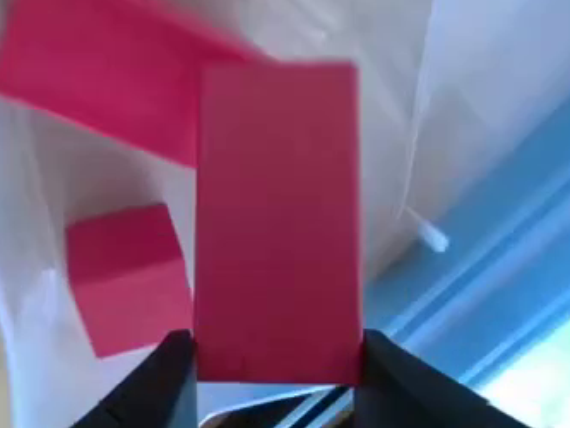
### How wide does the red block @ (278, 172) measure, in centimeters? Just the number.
2.9

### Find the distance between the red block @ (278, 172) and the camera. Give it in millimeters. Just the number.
100

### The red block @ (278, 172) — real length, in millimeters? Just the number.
57

